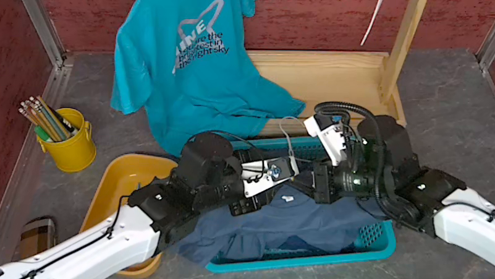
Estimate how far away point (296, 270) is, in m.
0.867
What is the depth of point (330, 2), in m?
1.123
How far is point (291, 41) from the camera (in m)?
1.234
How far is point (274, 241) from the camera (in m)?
0.826
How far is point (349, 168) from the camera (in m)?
0.700
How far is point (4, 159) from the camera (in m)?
1.026
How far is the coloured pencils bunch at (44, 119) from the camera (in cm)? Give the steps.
Real size ~ 11.6 cm
Opposite edges: (22, 100), (65, 138)
Size in the image = sqrt((65 - 22)**2 + (138 - 100)**2) = 57 px
Focal length ~ 450 px
Distance = focal length * real size / size in the image = 450 * 11.6 / 57 = 91.6 cm
